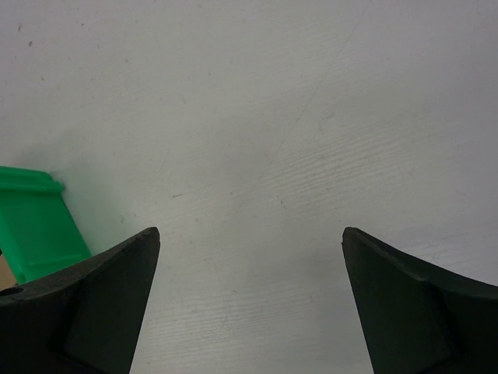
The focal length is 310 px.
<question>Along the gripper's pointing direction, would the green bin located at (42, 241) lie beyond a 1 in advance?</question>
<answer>yes</answer>
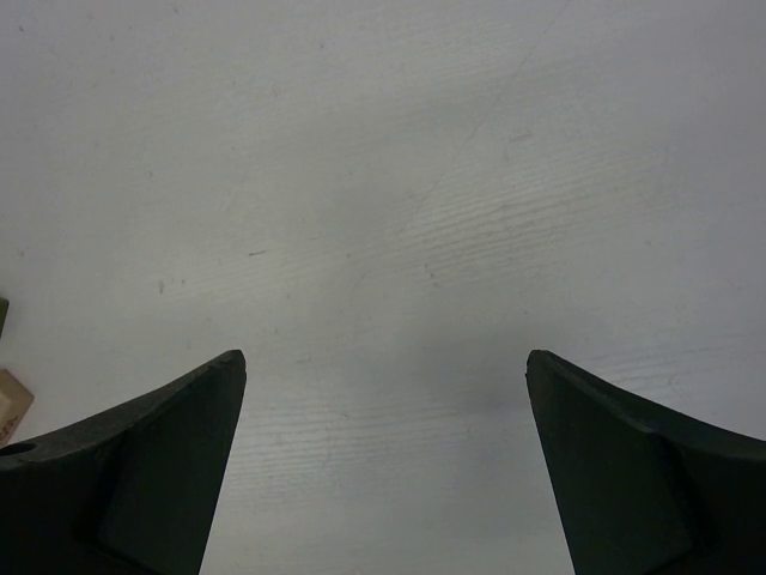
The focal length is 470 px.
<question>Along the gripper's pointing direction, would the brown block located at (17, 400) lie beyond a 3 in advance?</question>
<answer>no</answer>
